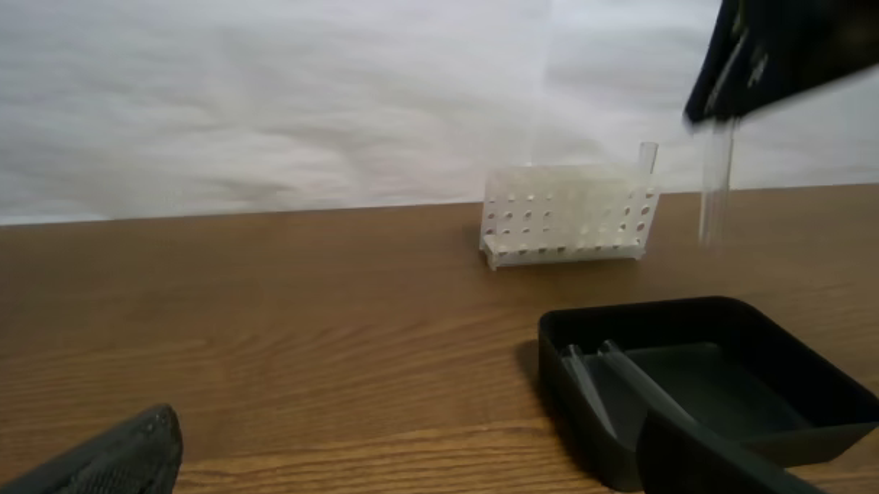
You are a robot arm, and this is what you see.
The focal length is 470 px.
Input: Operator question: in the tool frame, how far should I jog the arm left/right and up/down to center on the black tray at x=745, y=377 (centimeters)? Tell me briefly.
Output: Shift 25.6cm to the right and 16.5cm down.
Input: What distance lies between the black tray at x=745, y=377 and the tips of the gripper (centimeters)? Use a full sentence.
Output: From the end effector fingertips to the black tray at x=745, y=377 it is 37.5cm.
